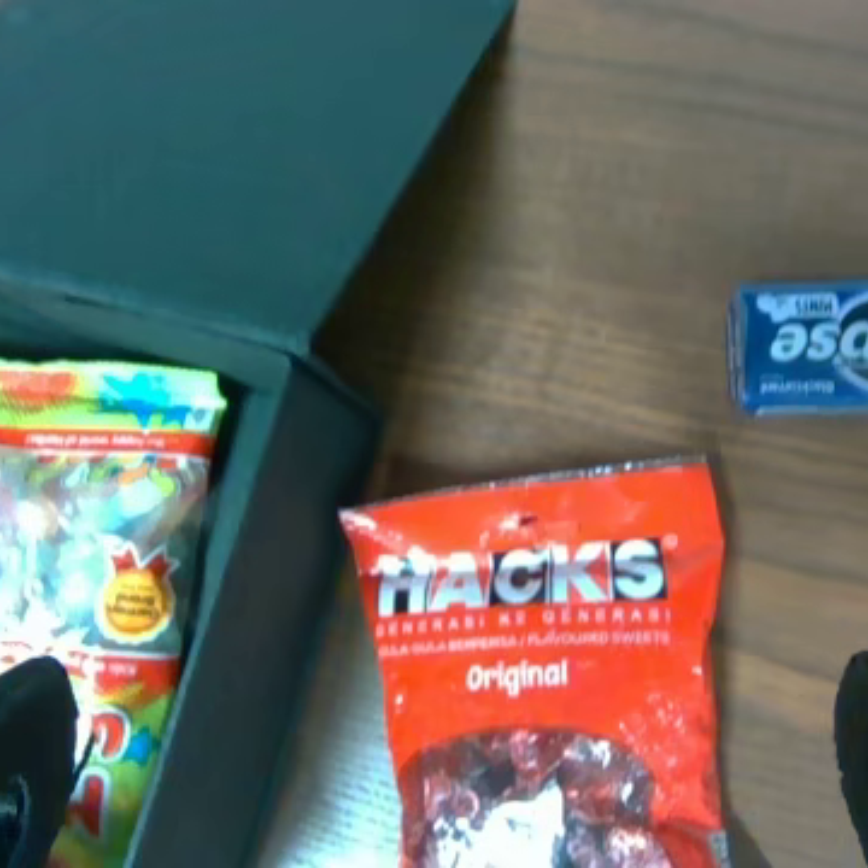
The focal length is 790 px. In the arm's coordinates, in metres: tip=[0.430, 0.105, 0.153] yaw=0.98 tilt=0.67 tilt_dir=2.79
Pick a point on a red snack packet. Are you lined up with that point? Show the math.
Red snack packet: at (538, 579)
Where the gripper would land if lowered straight down: (532, 654)
Offset right in the image ≈ 0.001 m
Offset up in the image ≈ 0.021 m
Image right, in the arm's axes = (cos(yaw), sin(yaw)) = (cos(0.98), sin(0.98)) = (0.557, 0.830)
Image up, in the arm's axes = (-sin(yaw), cos(yaw)) = (-0.830, 0.557)
Move = offset right * image right + offset up * image up = 0.001 * (0.557, 0.830) + 0.021 * (-0.830, 0.557) = (-0.017, 0.013) m
Target = tip + move = (0.430, 0.105) + (-0.017, 0.013) = (0.413, 0.118) m
Distance to move = sqrt((-0.017)^2 + 0.013^2) = 0.021 m
Lined up (within 0.02 m)? 0.021 >= 0.02, so no
